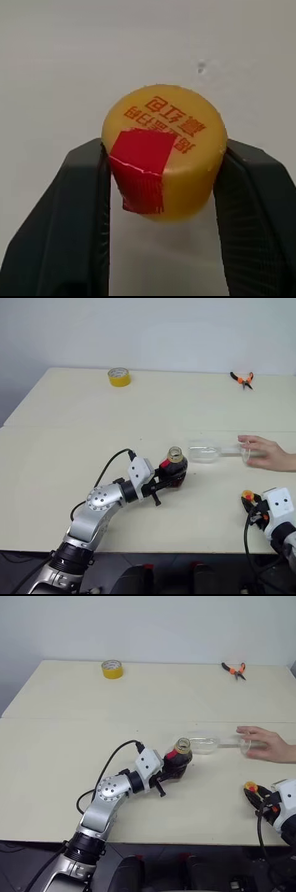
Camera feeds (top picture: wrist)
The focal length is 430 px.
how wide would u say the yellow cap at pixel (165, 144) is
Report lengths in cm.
2.5 cm
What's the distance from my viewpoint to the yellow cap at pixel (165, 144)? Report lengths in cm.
8.5 cm
